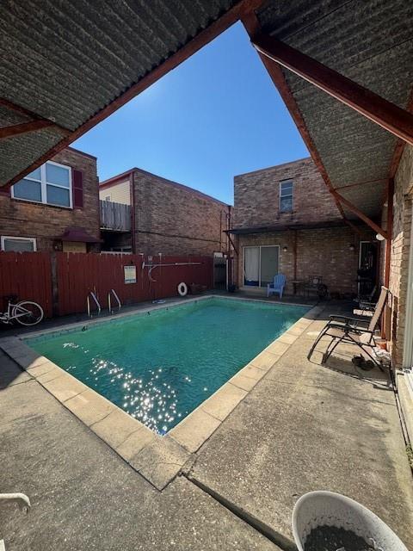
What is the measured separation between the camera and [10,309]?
226 inches

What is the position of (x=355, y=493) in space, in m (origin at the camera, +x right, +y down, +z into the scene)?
(1.00, 1.46, 1.51)

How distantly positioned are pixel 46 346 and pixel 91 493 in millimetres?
4307

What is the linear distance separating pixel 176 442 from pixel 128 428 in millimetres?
523

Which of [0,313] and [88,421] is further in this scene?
[0,313]

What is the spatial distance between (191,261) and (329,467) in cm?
1021

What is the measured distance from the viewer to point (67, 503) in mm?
1481

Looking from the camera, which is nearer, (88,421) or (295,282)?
(88,421)

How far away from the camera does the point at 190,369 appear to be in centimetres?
408

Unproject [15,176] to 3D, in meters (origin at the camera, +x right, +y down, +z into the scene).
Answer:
(-3.86, -2.00, 4.56)

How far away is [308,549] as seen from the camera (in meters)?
1.03

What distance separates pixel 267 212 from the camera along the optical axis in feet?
37.3

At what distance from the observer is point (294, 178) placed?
10555mm

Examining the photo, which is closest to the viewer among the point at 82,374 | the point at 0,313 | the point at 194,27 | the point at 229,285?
the point at 194,27

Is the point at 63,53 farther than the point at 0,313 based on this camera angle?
No

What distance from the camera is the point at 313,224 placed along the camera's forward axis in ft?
29.5

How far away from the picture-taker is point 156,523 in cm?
135

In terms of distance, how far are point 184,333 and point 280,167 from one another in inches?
365

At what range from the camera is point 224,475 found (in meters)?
1.65

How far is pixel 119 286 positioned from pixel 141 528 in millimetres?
7607

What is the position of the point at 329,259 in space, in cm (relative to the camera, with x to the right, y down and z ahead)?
(537, -69, 986)

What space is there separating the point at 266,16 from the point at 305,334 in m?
4.94

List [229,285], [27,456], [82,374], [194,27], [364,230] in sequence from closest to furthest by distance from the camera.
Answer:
[194,27] < [27,456] < [82,374] < [364,230] < [229,285]
